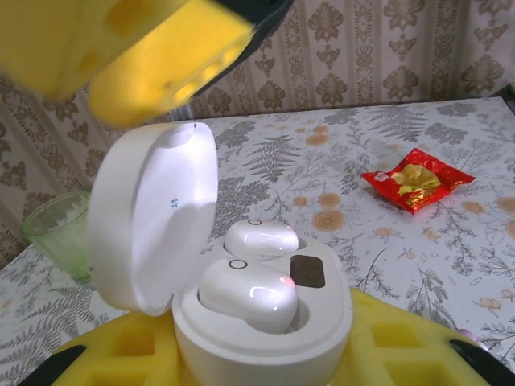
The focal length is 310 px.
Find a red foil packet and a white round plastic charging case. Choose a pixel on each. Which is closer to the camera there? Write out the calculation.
Red foil packet: at (421, 180), depth ≈ 38.7 cm
White round plastic charging case: at (153, 201), depth ≈ 7.3 cm
Comparison: 7.3 < 38.7
Closer: white round plastic charging case
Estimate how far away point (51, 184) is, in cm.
53.4
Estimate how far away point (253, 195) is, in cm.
46.5
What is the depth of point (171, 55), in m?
0.10
